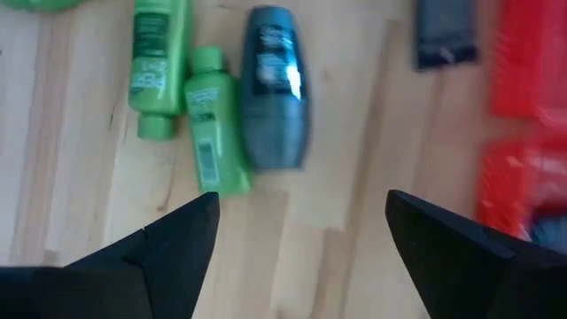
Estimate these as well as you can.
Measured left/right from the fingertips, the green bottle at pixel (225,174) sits 47 millimetres left.
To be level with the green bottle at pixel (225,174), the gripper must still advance 77 millimetres.
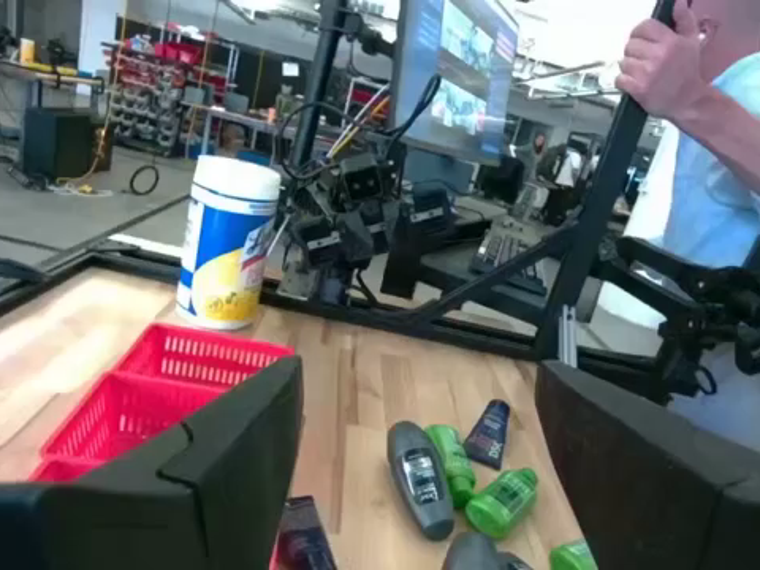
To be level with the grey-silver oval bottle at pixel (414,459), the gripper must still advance 274 millimetres.
